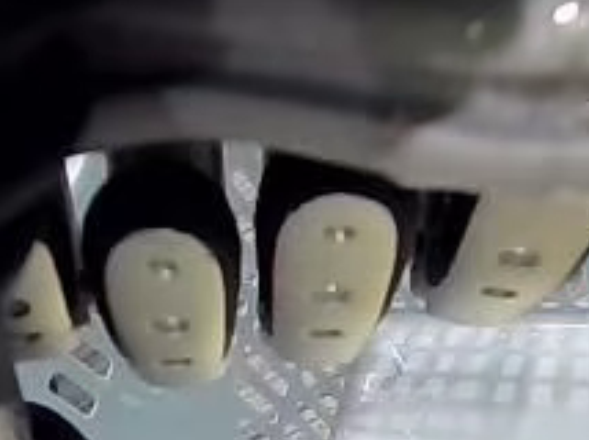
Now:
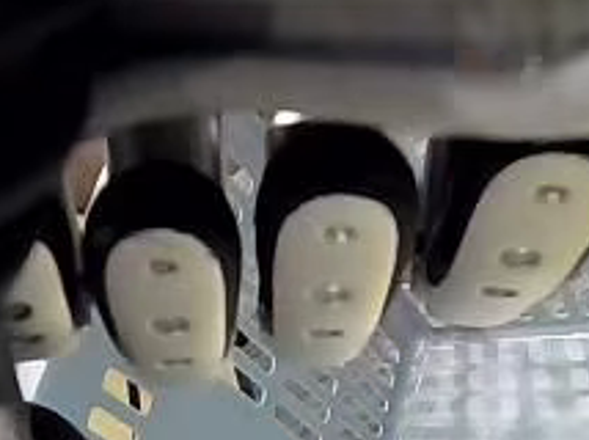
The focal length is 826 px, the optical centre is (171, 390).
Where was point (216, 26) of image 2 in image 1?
on the gripper
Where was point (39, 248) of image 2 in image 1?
on the gripper
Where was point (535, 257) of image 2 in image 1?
on the gripper
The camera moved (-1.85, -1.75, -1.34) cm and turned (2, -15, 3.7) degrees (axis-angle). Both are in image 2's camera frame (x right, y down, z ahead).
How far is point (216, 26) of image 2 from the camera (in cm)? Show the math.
Same point in image 1: it moves with the camera, so can't triangulate
Estimated depth ≈ 6.5 cm
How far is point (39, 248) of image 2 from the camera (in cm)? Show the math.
Same point in image 1: it moves with the camera, so can't triangulate
Estimated depth ≈ 7.8 cm
